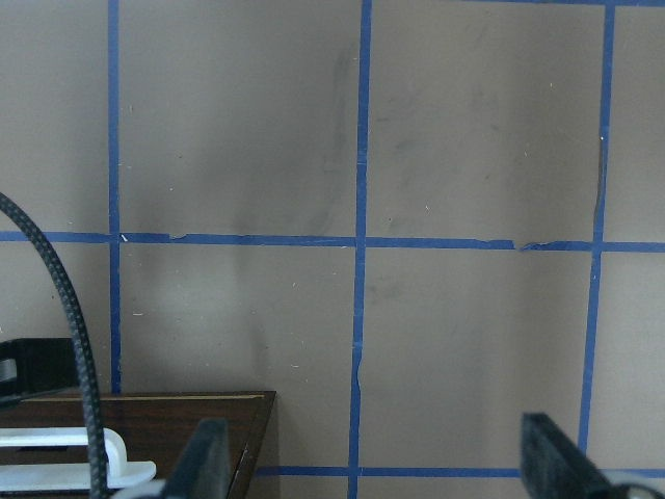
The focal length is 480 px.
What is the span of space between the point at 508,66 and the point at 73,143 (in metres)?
0.429

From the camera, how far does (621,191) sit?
0.478 m

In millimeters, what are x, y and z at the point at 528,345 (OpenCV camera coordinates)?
(198, 96, 491)

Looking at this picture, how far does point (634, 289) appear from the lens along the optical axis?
0.487 m

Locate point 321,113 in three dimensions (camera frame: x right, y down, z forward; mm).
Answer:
(-12, -134, 469)

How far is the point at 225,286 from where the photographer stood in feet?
1.582

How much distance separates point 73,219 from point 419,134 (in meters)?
0.350

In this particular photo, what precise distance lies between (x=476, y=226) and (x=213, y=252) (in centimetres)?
26.2

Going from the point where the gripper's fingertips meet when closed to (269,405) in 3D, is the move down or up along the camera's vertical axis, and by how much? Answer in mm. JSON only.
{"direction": "down", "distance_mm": 92}

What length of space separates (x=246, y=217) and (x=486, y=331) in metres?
0.267

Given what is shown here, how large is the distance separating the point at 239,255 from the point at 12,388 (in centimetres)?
25.9

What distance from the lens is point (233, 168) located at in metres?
0.472

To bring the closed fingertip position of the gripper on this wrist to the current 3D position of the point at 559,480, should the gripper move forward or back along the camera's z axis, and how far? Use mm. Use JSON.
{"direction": "back", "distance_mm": 41}

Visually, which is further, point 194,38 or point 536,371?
point 536,371

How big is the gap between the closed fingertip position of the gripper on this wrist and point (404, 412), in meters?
0.357

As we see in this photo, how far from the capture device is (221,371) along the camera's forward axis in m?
0.489

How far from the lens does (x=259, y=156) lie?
0.471m

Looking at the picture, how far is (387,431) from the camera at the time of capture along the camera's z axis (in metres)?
0.497

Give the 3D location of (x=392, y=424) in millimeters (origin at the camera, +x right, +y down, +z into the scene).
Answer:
(60, 178, 496)

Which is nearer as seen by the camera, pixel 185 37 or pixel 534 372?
pixel 185 37

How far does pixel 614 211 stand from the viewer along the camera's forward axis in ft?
1.574

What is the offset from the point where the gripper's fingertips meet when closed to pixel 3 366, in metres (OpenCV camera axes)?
(-0.176, -0.001, 0.077)

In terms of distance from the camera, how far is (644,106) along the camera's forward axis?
471 millimetres

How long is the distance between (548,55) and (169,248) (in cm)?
41.5
